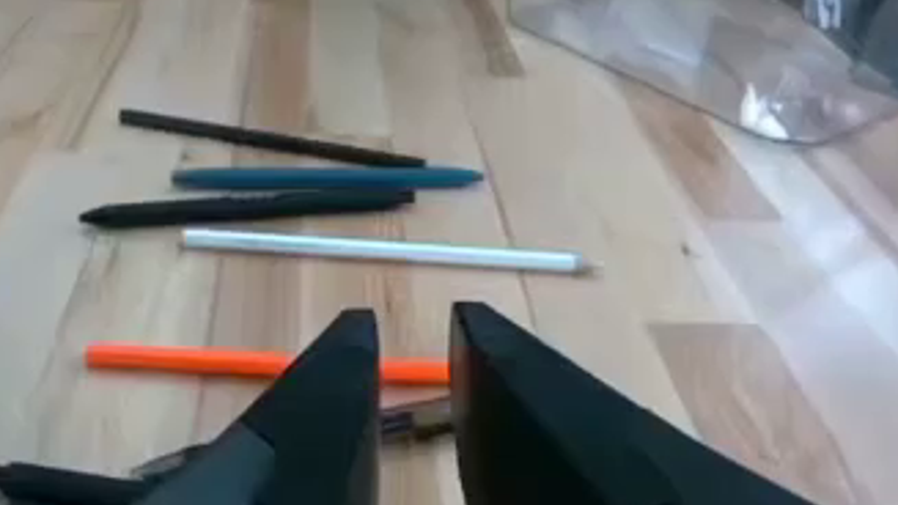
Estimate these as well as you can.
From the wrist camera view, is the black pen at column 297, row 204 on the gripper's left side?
Yes
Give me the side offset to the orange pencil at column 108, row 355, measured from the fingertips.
8.7 cm to the left
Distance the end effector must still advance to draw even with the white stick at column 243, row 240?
Approx. 24.4 cm
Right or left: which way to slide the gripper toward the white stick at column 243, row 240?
Left
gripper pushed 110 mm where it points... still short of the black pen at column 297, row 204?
Yes
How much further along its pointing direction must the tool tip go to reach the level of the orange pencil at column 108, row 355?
Approx. 17.3 cm
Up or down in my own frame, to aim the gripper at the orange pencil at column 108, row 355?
Down
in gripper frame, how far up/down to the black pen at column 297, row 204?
8.6 cm down
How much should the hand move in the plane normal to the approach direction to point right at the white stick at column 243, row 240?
4.6 cm to the left and 9.1 cm down
